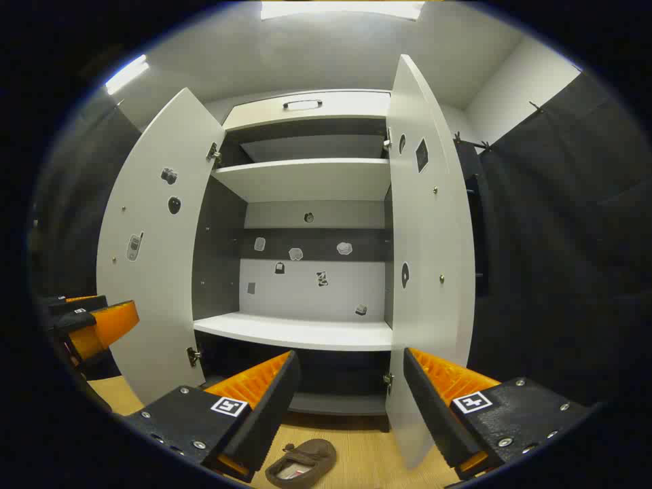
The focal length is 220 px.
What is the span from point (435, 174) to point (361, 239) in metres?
0.53

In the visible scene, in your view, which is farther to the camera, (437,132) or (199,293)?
(199,293)

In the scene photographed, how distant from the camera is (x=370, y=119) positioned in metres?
0.49

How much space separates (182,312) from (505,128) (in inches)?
88.17

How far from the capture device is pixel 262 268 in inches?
29.05

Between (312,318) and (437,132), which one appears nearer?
(437,132)

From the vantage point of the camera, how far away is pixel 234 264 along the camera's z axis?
700 millimetres

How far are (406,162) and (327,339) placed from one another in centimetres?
41.9

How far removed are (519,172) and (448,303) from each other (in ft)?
3.33

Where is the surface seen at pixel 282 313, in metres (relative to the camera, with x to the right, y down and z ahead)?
(-0.152, 0.266, 0.701)

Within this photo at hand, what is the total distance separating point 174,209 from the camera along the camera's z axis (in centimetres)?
37.8

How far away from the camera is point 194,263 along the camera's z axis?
1.543ft

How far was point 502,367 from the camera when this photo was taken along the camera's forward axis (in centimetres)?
54.5

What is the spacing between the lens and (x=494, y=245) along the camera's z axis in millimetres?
734

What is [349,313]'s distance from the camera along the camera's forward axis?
678 millimetres

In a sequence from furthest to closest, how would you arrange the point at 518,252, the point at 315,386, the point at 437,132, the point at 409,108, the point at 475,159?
the point at 475,159 → the point at 518,252 → the point at 315,386 → the point at 409,108 → the point at 437,132

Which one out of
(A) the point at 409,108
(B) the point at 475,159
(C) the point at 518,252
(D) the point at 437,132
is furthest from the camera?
(B) the point at 475,159

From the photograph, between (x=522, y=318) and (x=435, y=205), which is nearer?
(x=435, y=205)

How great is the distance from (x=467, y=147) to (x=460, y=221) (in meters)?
1.18

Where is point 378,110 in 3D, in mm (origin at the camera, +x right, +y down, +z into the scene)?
(133, -424, 479)

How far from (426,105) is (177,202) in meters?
0.49

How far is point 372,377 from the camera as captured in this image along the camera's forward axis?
0.52 metres

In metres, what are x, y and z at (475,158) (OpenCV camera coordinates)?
(0.785, -0.537, 0.872)
